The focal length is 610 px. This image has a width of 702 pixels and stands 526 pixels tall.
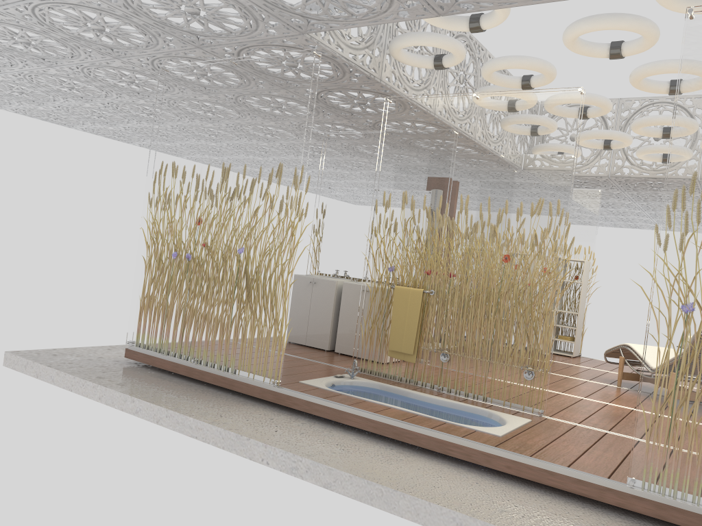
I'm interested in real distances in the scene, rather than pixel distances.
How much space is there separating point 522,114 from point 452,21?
941 millimetres

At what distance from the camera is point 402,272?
551 centimetres

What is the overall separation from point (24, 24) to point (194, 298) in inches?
117

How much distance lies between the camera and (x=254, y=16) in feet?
15.2

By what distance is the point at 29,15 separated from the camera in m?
5.26

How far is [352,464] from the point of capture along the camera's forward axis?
360 cm

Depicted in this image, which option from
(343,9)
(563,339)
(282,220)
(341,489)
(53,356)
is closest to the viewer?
(341,489)

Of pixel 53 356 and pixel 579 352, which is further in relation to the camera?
pixel 579 352

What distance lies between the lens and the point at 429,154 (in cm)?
544

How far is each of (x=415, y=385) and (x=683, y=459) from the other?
2.53 meters

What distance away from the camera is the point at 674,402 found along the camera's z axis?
318 cm

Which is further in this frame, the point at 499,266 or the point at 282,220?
the point at 499,266

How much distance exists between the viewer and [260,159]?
4865 millimetres

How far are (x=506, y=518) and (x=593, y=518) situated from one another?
20.5 inches

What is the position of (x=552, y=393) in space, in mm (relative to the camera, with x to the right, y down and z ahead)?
(1952, 1262, 5877)

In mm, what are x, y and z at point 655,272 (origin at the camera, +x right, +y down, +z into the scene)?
(1636, 50, 3265)

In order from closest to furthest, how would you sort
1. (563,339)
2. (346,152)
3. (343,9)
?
(343,9), (346,152), (563,339)

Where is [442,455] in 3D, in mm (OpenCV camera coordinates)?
(603, 1266, 4003)

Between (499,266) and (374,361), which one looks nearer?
(499,266)

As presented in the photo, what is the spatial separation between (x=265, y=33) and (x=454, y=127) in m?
1.78

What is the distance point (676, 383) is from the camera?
3179mm

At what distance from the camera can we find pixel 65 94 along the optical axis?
8.19m

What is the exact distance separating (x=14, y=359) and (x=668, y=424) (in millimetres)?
5146
